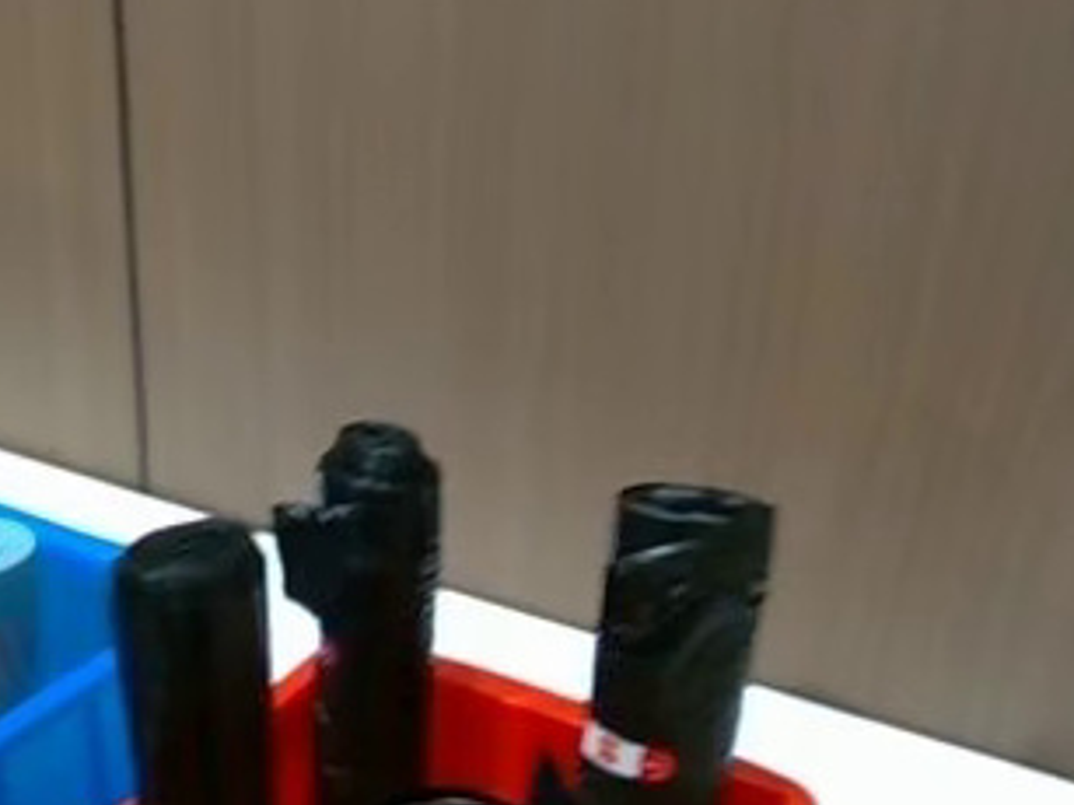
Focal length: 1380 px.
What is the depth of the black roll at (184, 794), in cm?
36.3
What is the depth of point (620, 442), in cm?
59.7
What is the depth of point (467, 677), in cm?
47.4
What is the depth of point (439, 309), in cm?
61.9
